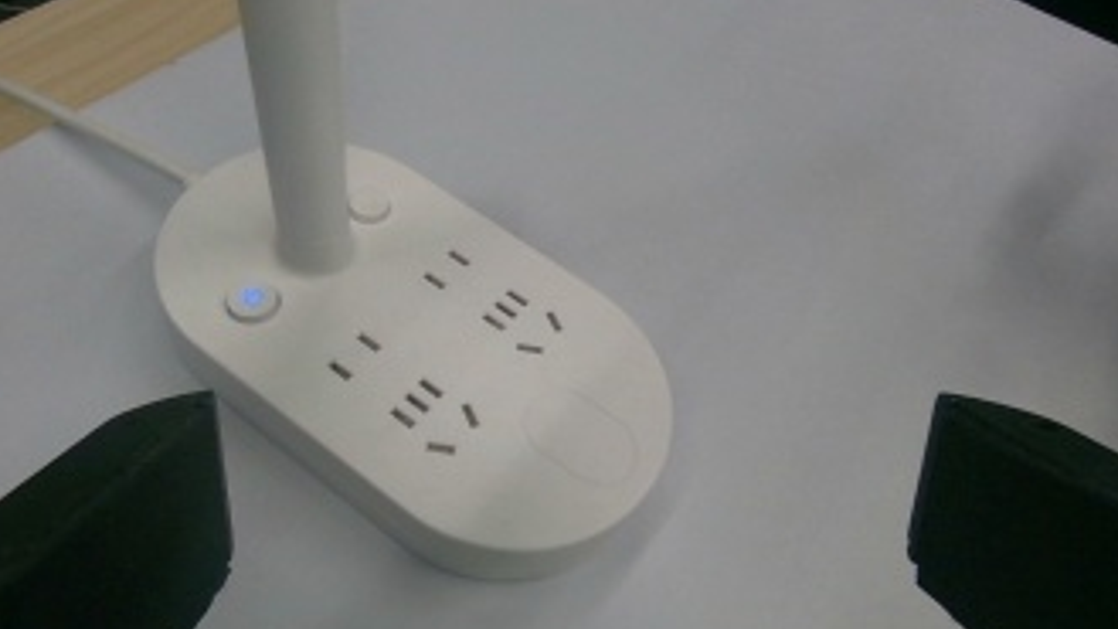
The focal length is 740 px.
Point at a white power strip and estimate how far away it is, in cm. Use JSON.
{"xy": [453, 379], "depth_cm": 22.1}
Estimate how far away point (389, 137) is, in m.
0.31
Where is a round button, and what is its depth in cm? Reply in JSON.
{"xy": [253, 300], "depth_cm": 22.2}
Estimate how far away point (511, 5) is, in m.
0.37
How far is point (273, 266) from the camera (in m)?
0.23
